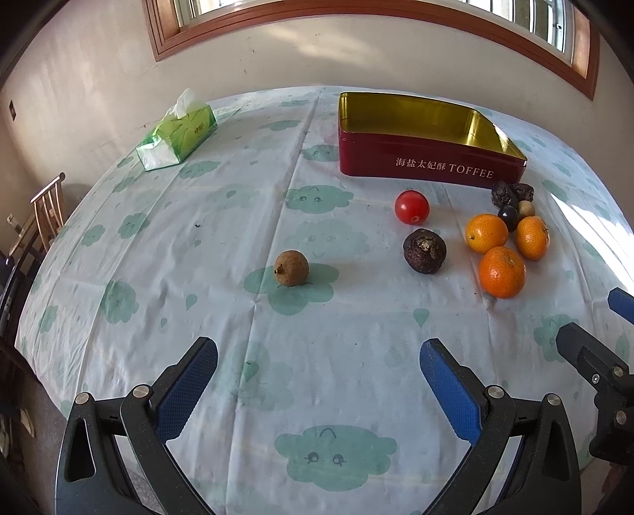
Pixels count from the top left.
direct distance the surface at (344,203)–the surface at (210,88): 76 centimeters.
viewer distance to the surface at (344,203): 23 centimeters.
farther from camera (the surface at (375,311) vs the surface at (117,180)): The surface at (117,180).
the surface at (210,88) z distance from camera: 59 centimeters.
camera-nearest of the surface at (487,329) and the surface at (299,88): The surface at (487,329).
estimated depth of the surface at (486,207): 21 centimeters.
3D dist the surface at (486,207) to the surface at (117,180): 60 centimeters.
